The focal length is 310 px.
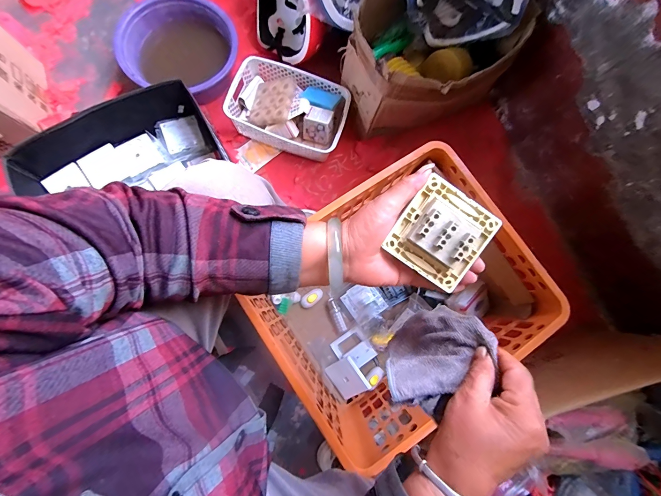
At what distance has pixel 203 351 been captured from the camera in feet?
1.066

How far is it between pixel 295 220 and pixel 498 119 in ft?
2.859

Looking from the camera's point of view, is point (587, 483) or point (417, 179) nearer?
point (417, 179)

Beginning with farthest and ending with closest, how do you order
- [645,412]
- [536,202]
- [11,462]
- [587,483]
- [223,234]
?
1. [536,202]
2. [645,412]
3. [587,483]
4. [223,234]
5. [11,462]

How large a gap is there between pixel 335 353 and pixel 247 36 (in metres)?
0.950

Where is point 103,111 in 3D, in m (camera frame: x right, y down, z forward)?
(-0.490, -0.295, 0.675)

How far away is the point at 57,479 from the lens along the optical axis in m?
0.150

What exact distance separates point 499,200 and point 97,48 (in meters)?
1.238

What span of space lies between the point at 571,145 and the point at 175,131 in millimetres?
974

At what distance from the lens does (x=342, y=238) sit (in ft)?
0.983

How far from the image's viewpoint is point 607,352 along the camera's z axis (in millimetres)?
631

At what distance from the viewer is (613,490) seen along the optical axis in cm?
57.1

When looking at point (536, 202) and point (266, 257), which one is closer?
point (266, 257)

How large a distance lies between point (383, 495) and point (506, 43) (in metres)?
0.911

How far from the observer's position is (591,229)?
80.9 centimetres

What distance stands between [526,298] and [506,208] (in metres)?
0.350

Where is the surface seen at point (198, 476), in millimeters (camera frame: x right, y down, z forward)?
(-95, 163, 223)

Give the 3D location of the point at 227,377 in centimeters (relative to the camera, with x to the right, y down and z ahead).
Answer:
(-10.7, 13.4, 32.4)

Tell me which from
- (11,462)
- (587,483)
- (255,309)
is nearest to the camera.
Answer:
(11,462)

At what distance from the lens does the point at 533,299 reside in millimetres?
601

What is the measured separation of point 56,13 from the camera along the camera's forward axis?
3.032 feet

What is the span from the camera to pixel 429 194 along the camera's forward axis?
0.985ft

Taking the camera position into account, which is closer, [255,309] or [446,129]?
[255,309]
